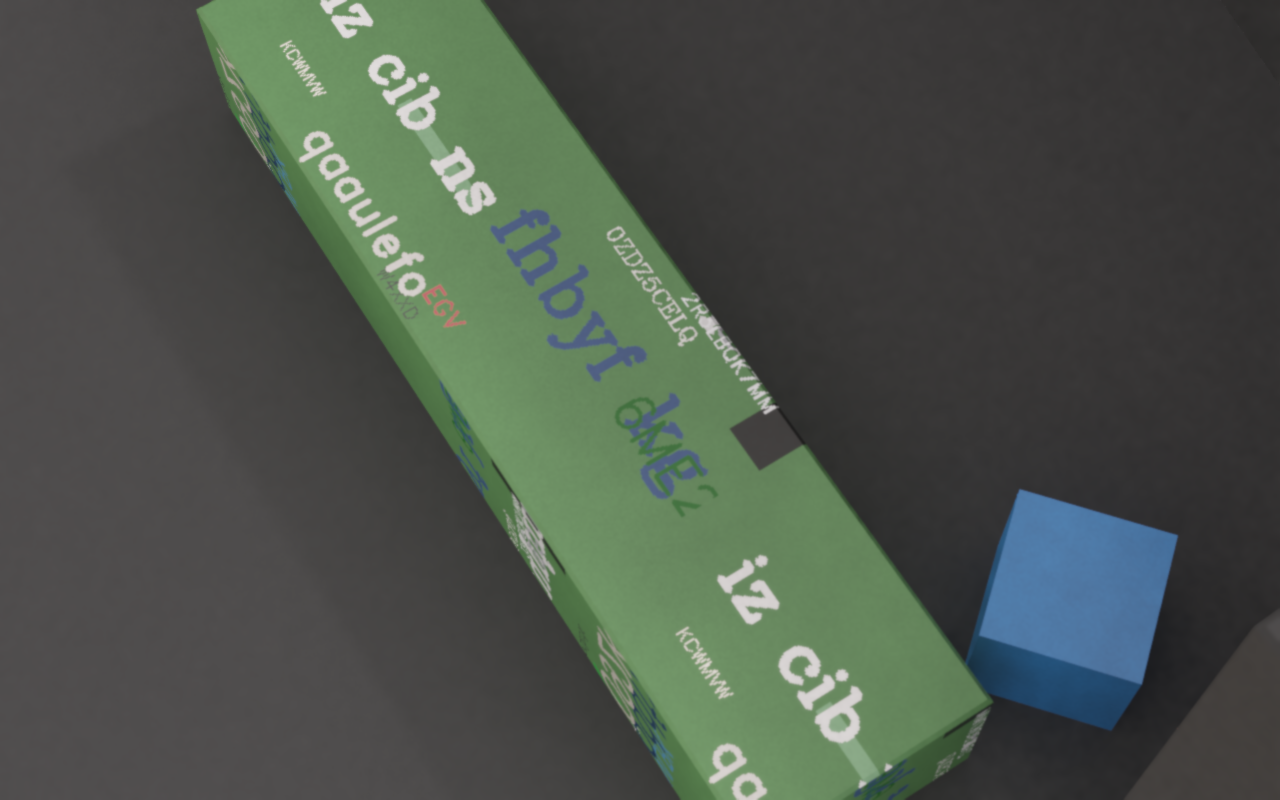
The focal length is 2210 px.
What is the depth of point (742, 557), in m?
0.384
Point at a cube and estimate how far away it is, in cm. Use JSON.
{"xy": [1070, 609], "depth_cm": 38.8}
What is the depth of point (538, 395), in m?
0.397
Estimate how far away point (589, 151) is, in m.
0.418
